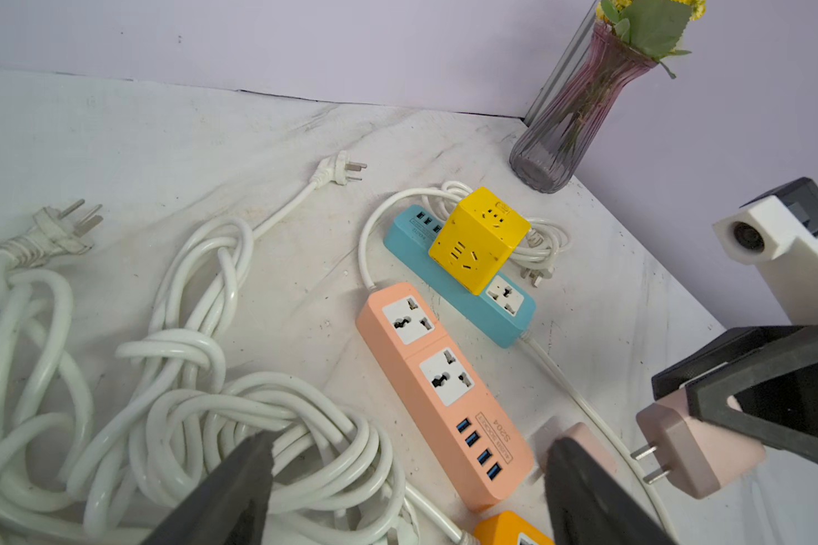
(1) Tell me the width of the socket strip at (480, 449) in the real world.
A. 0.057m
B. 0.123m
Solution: A
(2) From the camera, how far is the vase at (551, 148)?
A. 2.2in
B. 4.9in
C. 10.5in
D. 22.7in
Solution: D
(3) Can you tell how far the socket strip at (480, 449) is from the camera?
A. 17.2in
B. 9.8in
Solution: B
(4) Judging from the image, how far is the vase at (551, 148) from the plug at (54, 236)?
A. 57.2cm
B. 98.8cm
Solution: A
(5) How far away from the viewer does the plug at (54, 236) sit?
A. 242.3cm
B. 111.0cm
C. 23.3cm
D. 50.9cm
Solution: C
